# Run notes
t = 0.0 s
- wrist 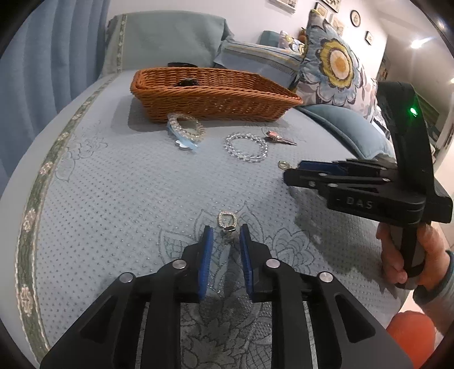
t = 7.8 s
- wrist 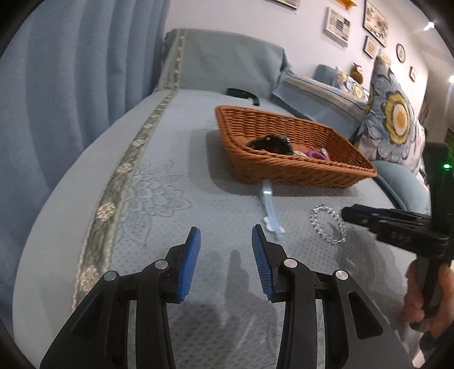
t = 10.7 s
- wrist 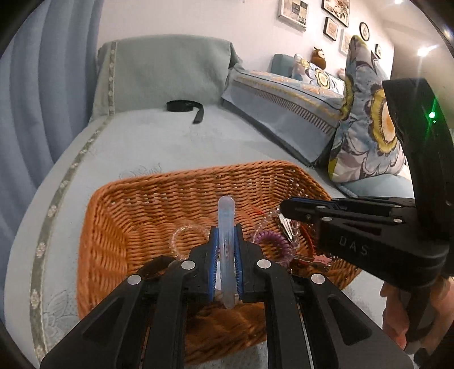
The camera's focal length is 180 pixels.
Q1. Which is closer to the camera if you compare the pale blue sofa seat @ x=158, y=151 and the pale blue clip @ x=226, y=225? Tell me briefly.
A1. Closer: the pale blue clip

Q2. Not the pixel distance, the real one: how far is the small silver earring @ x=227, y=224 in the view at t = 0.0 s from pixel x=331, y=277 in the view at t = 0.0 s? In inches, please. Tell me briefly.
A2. 3.6 in or so.

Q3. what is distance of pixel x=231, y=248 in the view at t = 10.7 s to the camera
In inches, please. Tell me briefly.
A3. 4.4 in, roughly.

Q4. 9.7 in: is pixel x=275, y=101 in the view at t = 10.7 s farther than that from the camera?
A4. Yes.

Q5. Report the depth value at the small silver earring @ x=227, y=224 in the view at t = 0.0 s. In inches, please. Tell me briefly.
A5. 5.4 in or so.

